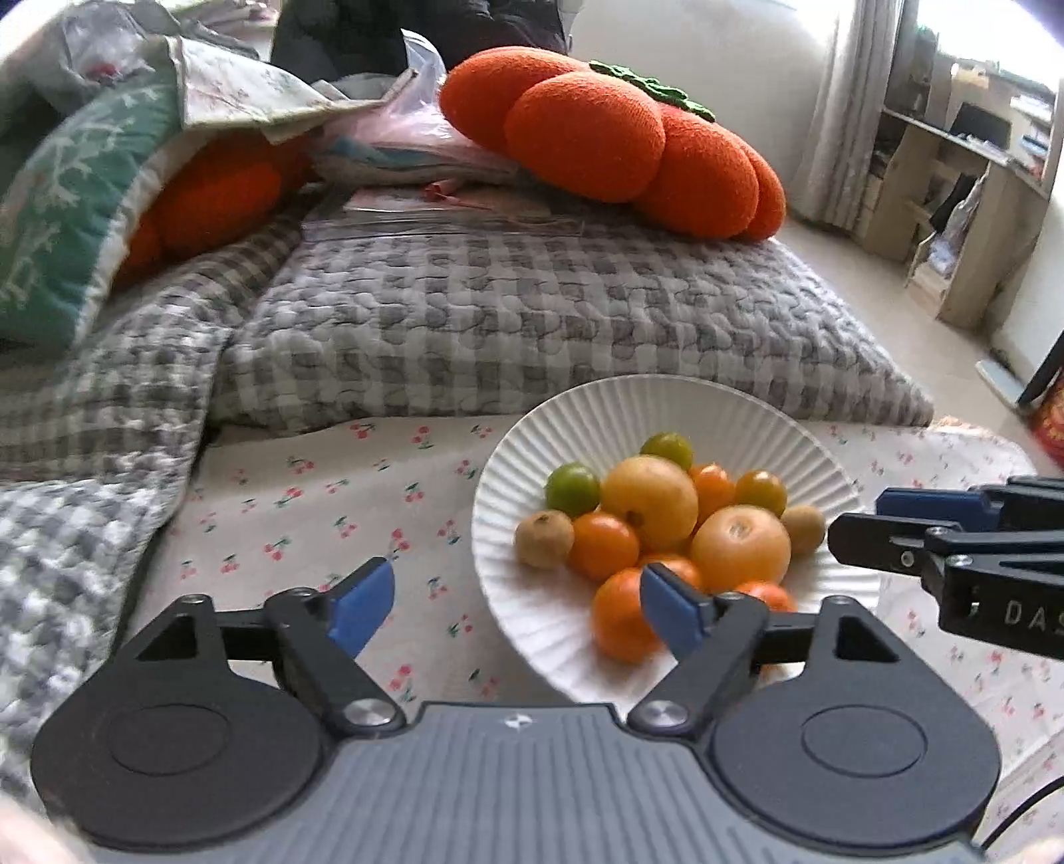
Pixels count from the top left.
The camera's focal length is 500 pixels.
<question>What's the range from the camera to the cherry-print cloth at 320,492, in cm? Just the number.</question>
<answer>28.0</answer>
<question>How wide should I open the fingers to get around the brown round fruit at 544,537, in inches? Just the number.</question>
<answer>1.0</answer>
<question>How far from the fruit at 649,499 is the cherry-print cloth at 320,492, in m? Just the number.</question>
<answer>0.187</answer>
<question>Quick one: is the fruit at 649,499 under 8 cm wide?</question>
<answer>yes</answer>
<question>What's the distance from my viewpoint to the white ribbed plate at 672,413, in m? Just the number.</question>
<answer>0.289</answer>
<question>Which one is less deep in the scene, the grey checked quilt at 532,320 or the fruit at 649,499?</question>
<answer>fruit</answer>
